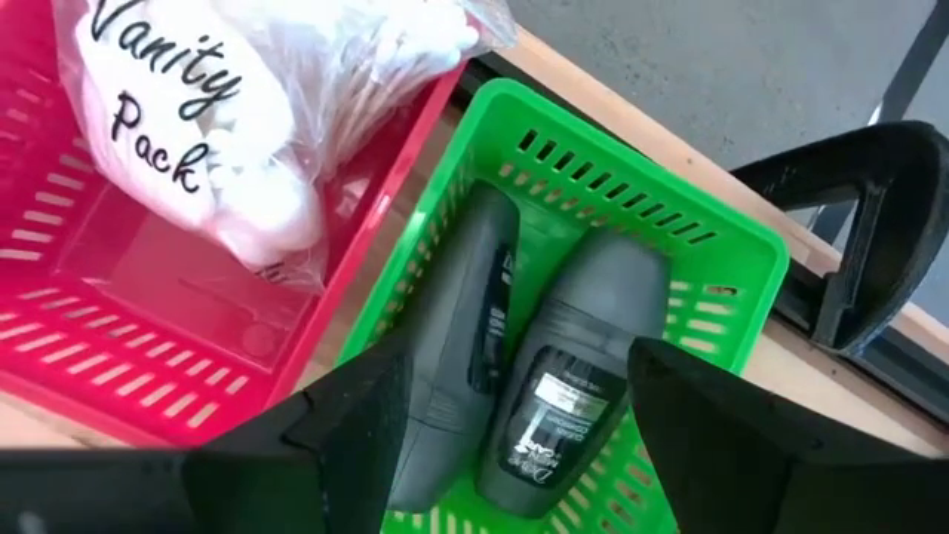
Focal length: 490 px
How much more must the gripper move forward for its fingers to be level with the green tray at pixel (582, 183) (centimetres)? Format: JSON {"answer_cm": 7.0}
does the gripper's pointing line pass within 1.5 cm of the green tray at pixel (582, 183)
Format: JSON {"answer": false}
